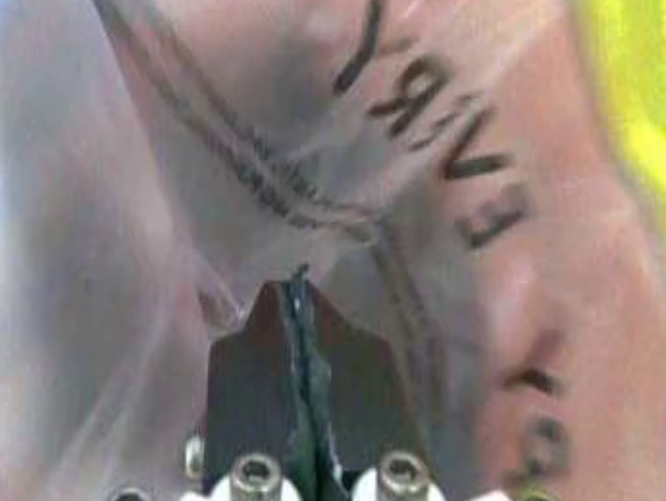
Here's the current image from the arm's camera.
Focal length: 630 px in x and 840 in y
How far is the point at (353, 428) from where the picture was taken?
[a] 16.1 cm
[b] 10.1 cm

b

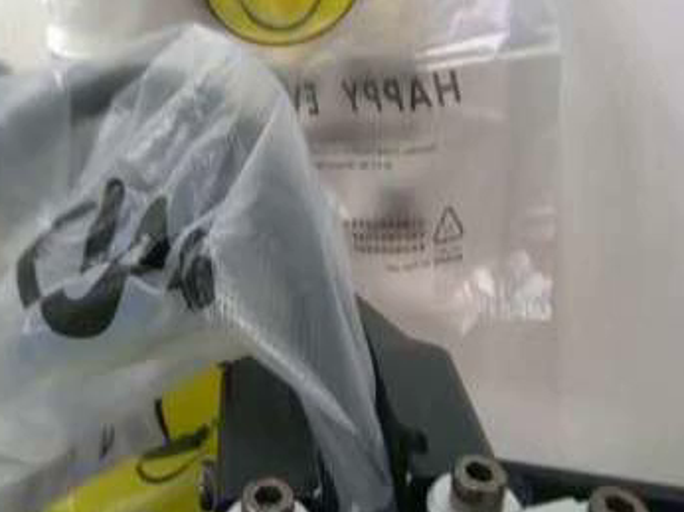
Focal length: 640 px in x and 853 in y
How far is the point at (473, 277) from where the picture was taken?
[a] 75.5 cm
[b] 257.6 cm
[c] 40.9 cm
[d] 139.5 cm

c

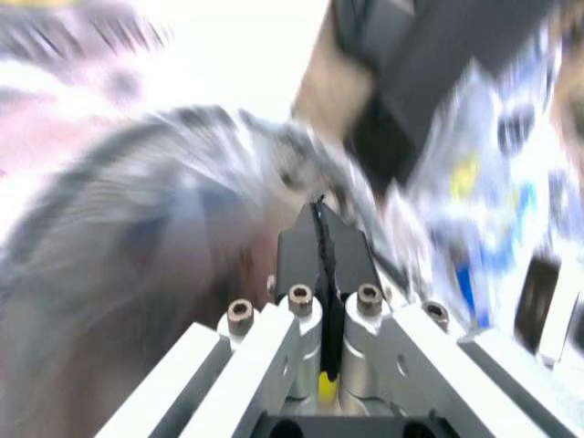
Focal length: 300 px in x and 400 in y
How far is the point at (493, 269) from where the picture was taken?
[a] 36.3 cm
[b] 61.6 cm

b

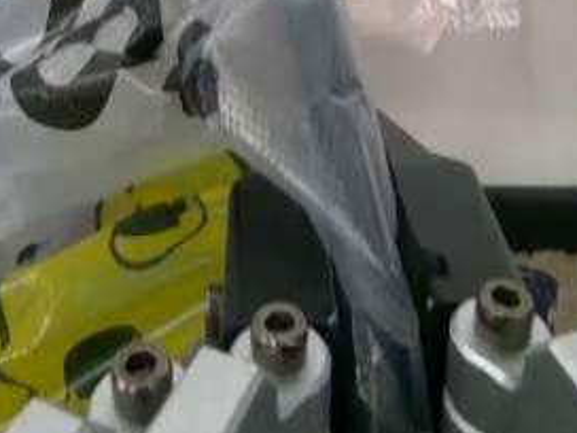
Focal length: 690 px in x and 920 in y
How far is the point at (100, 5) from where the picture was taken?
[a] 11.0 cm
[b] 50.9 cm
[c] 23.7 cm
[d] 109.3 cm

a

